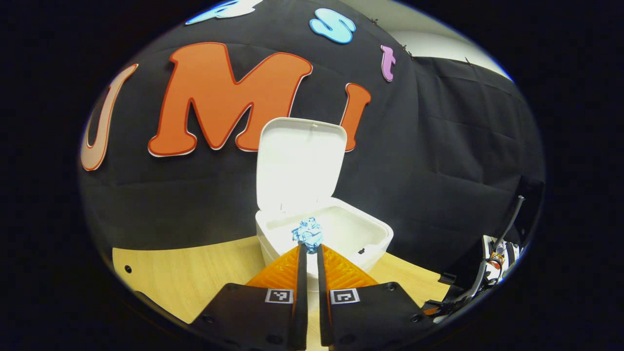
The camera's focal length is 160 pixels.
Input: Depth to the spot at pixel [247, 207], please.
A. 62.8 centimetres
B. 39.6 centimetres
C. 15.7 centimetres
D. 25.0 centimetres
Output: B
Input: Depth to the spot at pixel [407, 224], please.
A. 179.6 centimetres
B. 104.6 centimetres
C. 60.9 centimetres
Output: C
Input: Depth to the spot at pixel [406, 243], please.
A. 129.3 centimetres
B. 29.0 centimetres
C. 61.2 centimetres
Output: C
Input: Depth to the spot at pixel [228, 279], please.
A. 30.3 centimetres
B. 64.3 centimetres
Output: A
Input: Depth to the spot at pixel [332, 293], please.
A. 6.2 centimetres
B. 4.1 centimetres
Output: A
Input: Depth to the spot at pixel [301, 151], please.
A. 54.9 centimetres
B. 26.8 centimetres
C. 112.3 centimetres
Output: B
